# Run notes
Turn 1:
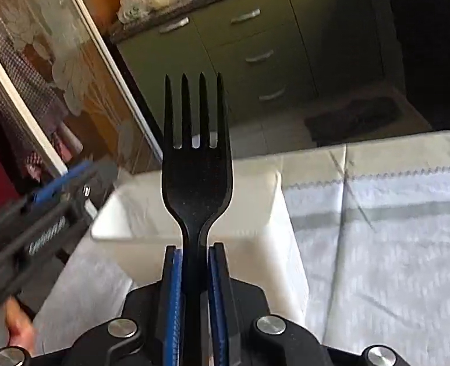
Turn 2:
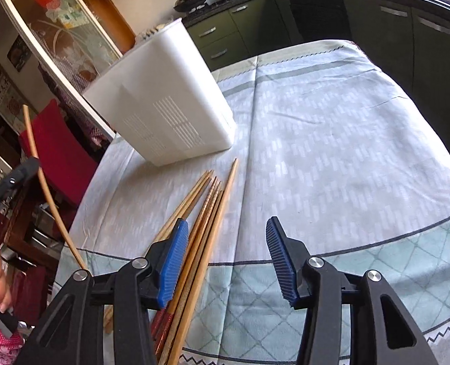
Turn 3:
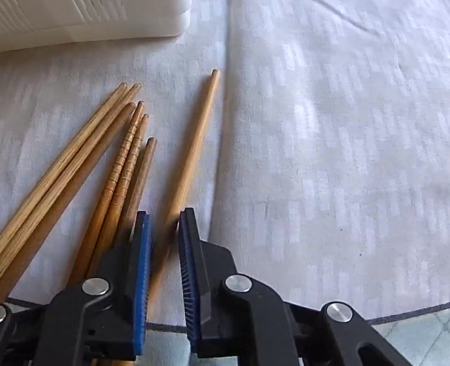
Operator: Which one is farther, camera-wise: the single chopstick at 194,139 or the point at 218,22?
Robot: Between the single chopstick at 194,139 and the point at 218,22, the more distant from the lens is the point at 218,22.
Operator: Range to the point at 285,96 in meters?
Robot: From the viewpoint of this photo, the point at 285,96 is 0.147 m away.
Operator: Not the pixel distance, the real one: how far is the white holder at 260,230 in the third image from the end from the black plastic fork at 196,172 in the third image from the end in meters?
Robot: From the white holder at 260,230 in the third image from the end to the black plastic fork at 196,172 in the third image from the end it is 0.088 m.
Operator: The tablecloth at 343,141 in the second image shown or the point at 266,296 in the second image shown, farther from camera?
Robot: Out of the tablecloth at 343,141 in the second image shown and the point at 266,296 in the second image shown, the one further from the camera is the tablecloth at 343,141 in the second image shown.
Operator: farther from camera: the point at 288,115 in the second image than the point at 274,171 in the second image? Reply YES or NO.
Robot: YES
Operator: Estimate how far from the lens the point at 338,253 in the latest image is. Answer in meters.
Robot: The z-distance from the camera to the point at 338,253 in the latest image is 0.129 m.
